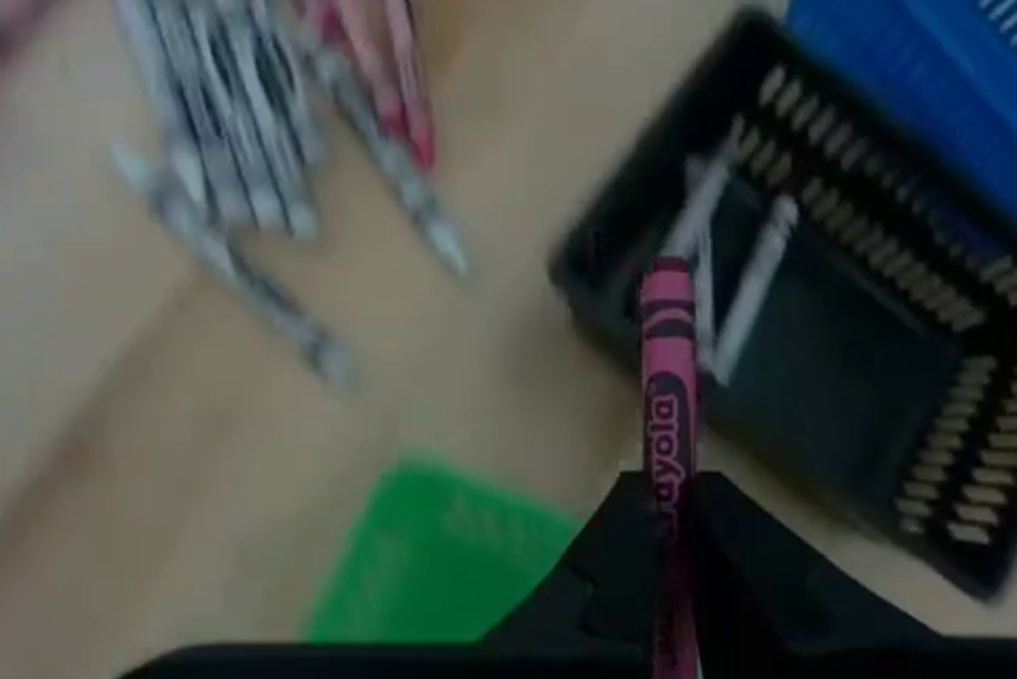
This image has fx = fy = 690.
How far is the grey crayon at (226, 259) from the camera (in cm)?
19.7
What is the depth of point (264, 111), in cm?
20.5
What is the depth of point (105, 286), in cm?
19.0
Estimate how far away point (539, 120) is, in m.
0.24
